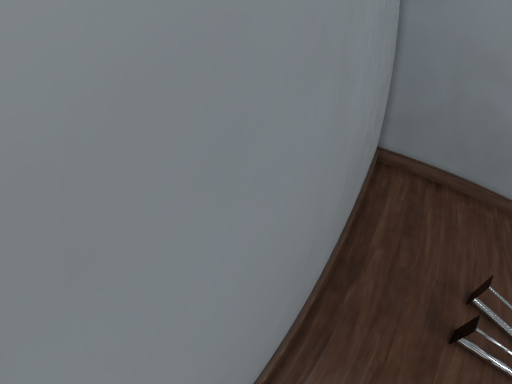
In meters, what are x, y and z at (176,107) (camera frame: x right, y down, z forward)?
(-0.026, -0.027, 0.074)

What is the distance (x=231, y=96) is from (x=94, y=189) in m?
0.063

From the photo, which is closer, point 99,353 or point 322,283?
point 99,353

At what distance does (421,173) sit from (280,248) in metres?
1.227

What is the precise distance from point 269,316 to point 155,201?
28.6cm

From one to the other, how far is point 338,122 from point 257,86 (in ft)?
0.604

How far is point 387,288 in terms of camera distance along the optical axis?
0.729 meters

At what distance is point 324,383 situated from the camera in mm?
538

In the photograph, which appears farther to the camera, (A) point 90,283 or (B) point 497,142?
(B) point 497,142

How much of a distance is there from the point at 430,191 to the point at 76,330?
1352 mm

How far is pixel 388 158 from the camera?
1.179m

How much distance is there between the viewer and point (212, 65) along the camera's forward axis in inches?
3.14

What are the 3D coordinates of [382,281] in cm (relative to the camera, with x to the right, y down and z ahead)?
(44.0, 31.2, 75.1)

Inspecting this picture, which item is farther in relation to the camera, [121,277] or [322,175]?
[322,175]

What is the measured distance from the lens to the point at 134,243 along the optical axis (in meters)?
0.077

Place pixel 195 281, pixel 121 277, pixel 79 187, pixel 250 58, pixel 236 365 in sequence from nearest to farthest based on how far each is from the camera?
pixel 79 187 → pixel 121 277 → pixel 250 58 → pixel 195 281 → pixel 236 365

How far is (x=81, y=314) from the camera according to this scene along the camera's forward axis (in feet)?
0.204

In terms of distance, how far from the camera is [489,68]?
609 mm

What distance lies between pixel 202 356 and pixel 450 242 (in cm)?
108.6

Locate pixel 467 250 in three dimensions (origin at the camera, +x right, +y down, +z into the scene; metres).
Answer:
(0.900, 0.249, 0.768)

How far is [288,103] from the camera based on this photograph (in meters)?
0.141

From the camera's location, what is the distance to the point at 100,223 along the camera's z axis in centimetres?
6.3

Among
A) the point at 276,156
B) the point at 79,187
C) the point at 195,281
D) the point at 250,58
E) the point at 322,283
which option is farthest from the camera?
the point at 322,283
